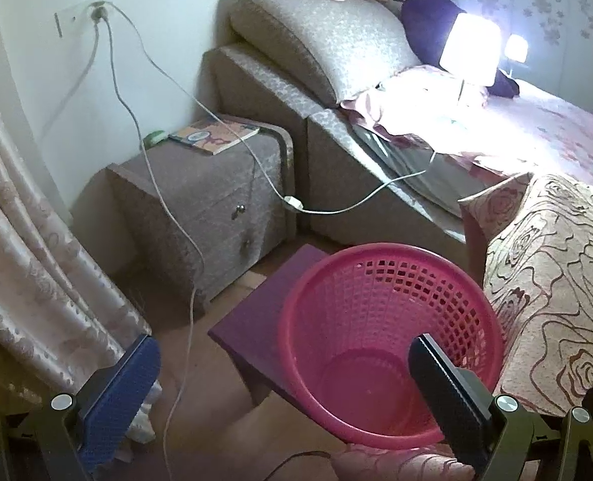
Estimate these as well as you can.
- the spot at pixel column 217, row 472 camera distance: 572 mm
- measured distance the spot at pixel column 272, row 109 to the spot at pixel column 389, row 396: 831 mm
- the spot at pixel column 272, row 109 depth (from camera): 893 mm
